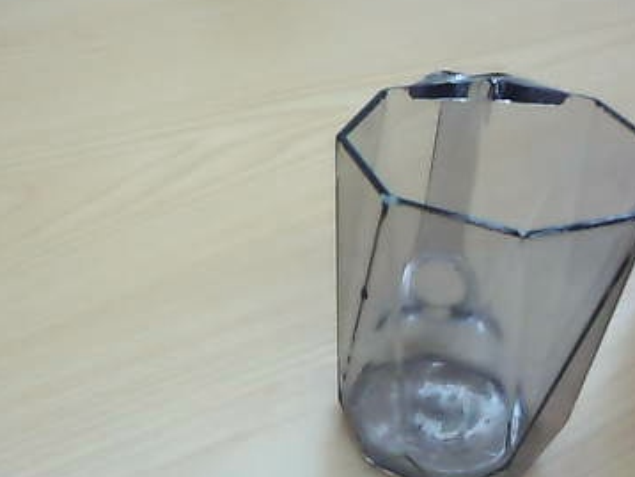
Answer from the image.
**Question:** Report the depth value at the spot at (497, 396). In m, please.
**Answer:** I'd say 0.228 m.

**Question:** What's the straight distance from the spot at (634, 101) over to the spot at (497, 396)? In m, please.
**Answer:** Estimated: 0.306 m.

**Question:** depth of the spot at (634, 101)
In m, please.
**Answer:** Looks like 0.480 m.

**Question:** In terms of distance to the camera, which is greater: the spot at (492, 426) or the spot at (282, 23)?
**Answer:** The spot at (282, 23) lies farther out.

**Question:** What distance separates the spot at (465, 93) from the camera? In m, please.
**Answer:** The depth is 0.249 m.

**Question:** Please estimate how far the spot at (492, 426) lies from the spot at (465, 93). In m, please.
**Answer:** Around 0.098 m.

**Question:** Work out how far the spot at (211, 64) is from the spot at (619, 29). In m, please.
**Answer:** The distance is about 0.275 m.

**Question:** Depth reading at the spot at (619, 29)? In m, please.
**Answer:** Roughly 0.571 m.

